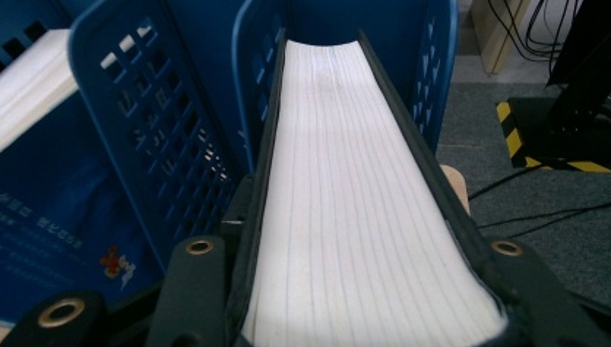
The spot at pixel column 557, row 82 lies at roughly 106 cm from the camera.
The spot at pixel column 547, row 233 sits 96 cm from the camera.
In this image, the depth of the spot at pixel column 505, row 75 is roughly 138 cm.
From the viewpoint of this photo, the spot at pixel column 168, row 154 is 22 cm away.
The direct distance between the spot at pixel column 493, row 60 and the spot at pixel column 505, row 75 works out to 8 cm.
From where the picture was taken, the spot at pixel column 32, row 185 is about 16 cm away.
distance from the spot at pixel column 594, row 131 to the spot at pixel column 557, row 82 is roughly 24 cm
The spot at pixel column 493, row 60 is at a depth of 137 cm.
